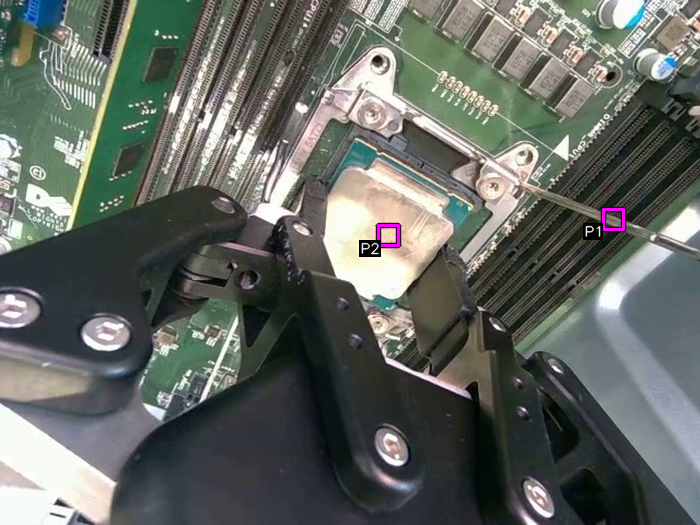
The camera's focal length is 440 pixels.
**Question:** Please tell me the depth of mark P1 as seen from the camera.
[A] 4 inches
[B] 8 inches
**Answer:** A

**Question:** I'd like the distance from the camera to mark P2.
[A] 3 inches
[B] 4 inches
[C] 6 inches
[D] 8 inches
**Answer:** C

